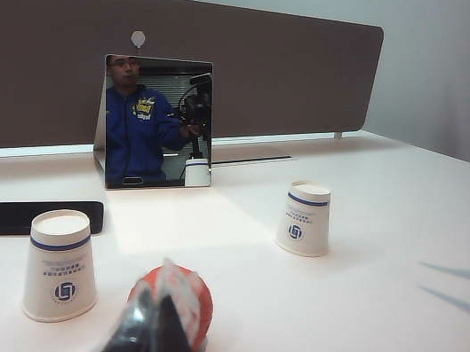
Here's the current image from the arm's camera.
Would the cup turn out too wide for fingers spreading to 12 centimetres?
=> no
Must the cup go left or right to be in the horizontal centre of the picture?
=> right
